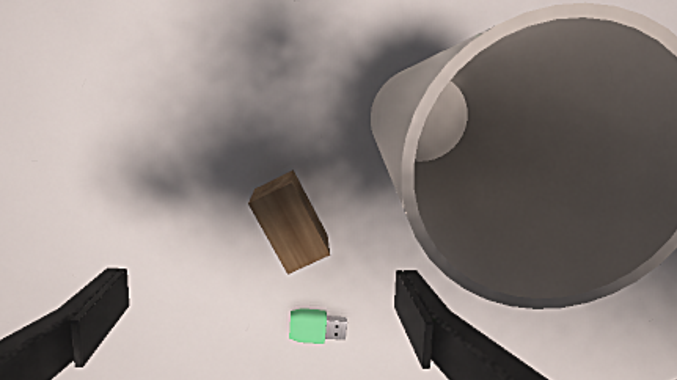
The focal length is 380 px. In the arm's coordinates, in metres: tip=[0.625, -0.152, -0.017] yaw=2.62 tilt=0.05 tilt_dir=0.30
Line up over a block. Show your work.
Block: pixel (289, 222)
Where the gripper would land: (275, 225)
Error right in the picture: about 0.007 m
Error up in the picture: about 0.002 m
Picture right, in the arm's axes = (cos(yaw), sin(yaw)) = (cos(2.62), sin(2.62)) = (-0.867, 0.498)
Picture up, in the arm's axes = (-sin(yaw), cos(yaw)) = (-0.498, -0.867)
Move = error right * picture right + error up * picture up = 0.007 * (-0.867, 0.498) + 0.002 * (-0.498, -0.867) = (-0.007, 0.002) m
Target = tip + move = (0.625, -0.152) + (-0.007, 0.002) = (0.618, -0.150) m
Length of the move = sqrt((-0.007)^2 + 0.002^2) = 0.007 m
Lined up before the move (within 0.02 m)? 0.007 < 0.02, so yes
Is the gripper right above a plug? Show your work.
Plug: pixel (316, 327)
Where the gripper would land: (275, 225)
Error right in the picture: about 0.021 m
Error up in the picture: about -0.067 m
Picture right, in the arm's axes = (cos(yaw), sin(yaw)) = (cos(2.62), sin(2.62)) = (-0.867, 0.498)
Picture up, in the arm's axes = (-sin(yaw), cos(yaw)) = (-0.498, -0.867)
Move = error right * picture right + error up * picture up = 0.021 * (-0.867, 0.498) + (-0.067) * (-0.498, -0.867) = (0.015, 0.069) m
Target = tip + move = (0.625, -0.152) + (0.015, 0.069) = (0.640, -0.083) m
Length of the move = sqrt(0.015^2 + 0.069^2) = 0.071 m
Lined up (within 0.02 m)? 0.071 >= 0.02, so no
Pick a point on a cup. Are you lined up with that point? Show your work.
Cup: pixel (553, 153)
Where the gripper would land: (275, 225)
Error right in the picture: about 0.102 m
Error up in the picture: about 0.046 m
Picture right, in the arm's axes = (cos(yaw), sin(yaw)) = (cos(2.62), sin(2.62)) = (-0.867, 0.498)
Picture up, in the arm's axes = (-sin(yaw), cos(yaw)) = (-0.498, -0.867)
Move = error right * picture right + error up * picture up = 0.102 * (-0.867, 0.498) + 0.046 * (-0.498, -0.867) = (-0.111, 0.011) m
Target = tip + move = (0.625, -0.152) + (-0.111, 0.011) = (0.514, -0.141) m
Length of the move = sqrt((-0.111)^2 + 0.011^2) = 0.112 m
Lined up (within 0.02 m)? 0.112 >= 0.02, so no
